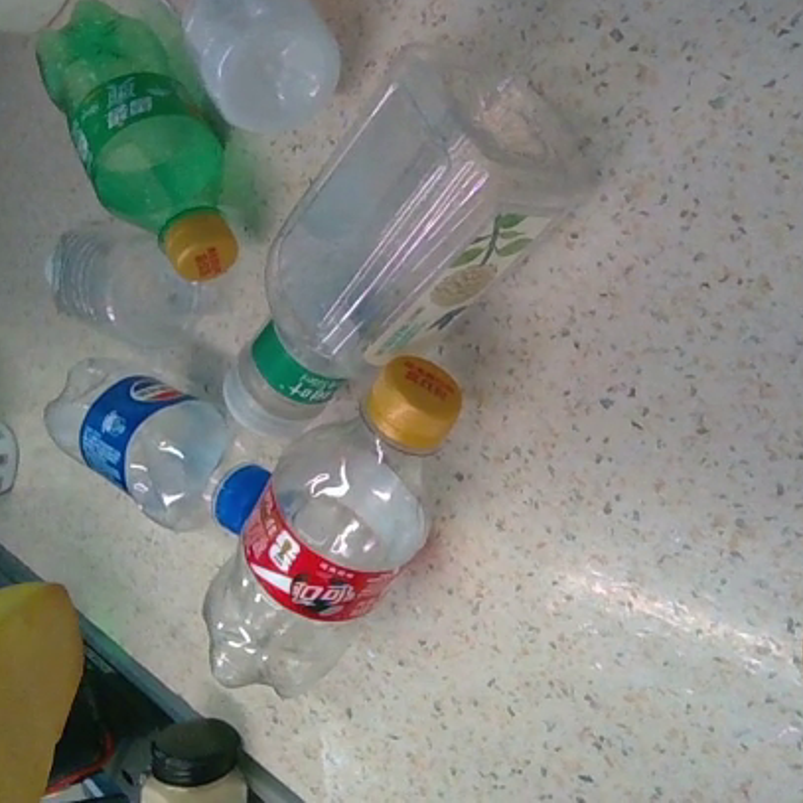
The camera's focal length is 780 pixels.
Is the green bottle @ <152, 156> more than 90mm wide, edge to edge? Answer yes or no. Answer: no
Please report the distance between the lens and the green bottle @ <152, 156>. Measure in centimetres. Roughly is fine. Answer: 34cm
